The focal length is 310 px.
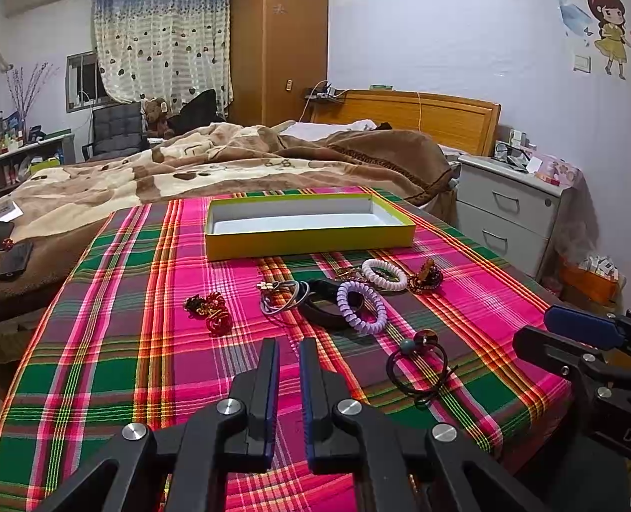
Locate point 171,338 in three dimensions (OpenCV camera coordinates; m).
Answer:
(-0.121, 0.070, 0.231)

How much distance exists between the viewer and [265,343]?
113 millimetres

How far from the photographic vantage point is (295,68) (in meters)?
2.009

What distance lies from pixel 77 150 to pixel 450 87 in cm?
276.8

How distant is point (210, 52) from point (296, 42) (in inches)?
35.70

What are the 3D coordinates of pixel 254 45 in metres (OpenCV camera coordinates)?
(-0.426, -1.611, 1.902)

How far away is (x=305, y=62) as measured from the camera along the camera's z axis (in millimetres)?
2023

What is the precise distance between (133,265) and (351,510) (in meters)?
0.347

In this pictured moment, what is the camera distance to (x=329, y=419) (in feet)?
0.246

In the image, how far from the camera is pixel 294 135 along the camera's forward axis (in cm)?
181.8

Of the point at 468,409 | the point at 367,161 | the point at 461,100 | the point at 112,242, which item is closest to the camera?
the point at 468,409

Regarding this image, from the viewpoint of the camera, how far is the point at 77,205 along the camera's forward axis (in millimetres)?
652

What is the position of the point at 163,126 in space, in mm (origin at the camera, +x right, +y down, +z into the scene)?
(-1241, -1097, 2172)

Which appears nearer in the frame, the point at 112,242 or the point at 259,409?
the point at 259,409

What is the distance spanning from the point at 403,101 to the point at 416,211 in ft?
4.267

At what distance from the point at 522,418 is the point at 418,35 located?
1917 millimetres

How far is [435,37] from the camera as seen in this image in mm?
1294

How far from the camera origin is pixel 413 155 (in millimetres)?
1053

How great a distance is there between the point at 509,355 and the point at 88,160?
2.490 meters

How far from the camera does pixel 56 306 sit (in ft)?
0.781

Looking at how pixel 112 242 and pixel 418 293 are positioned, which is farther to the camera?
pixel 112 242

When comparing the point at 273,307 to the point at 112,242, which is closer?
the point at 273,307

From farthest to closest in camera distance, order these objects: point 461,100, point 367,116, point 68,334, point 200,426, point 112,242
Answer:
point 367,116 > point 461,100 > point 112,242 > point 68,334 > point 200,426
